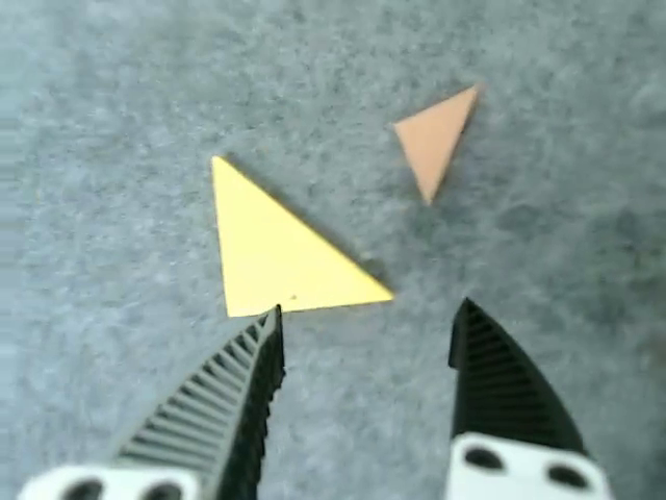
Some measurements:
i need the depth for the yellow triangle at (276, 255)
19.1 centimetres
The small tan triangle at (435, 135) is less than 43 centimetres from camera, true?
Yes
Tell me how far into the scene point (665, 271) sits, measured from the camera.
17.2 centimetres
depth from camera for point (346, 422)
19.9 centimetres
